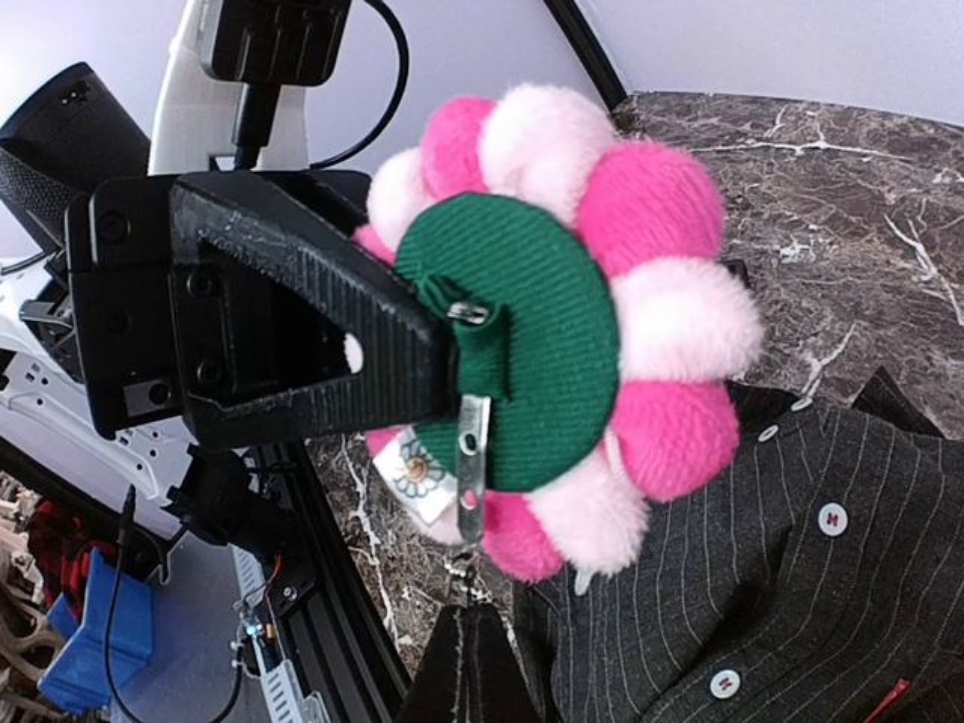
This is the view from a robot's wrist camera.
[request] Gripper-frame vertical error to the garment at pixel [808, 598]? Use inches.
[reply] Down by 1.7 in
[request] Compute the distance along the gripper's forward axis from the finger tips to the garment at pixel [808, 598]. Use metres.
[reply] 0.027 m
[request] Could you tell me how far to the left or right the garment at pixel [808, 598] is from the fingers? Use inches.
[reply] Right by 4.5 in
